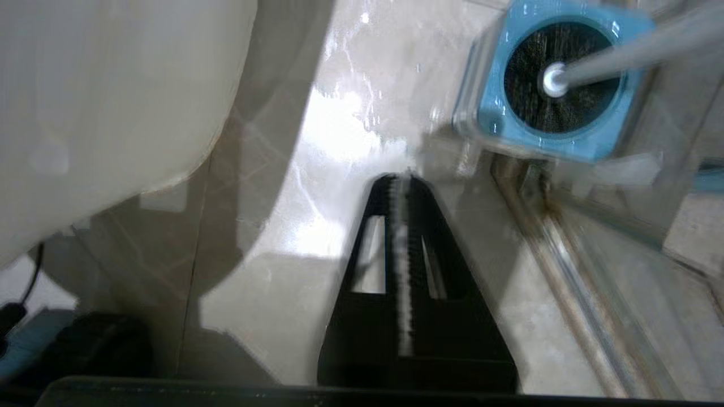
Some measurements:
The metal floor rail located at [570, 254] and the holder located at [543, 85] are 24cm apart.
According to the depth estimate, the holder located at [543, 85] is 26cm from the camera.
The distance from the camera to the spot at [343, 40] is 42cm.
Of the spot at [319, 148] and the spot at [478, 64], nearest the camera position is the spot at [478, 64].
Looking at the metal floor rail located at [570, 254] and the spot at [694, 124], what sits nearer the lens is the spot at [694, 124].
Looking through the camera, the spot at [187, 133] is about 37cm away.
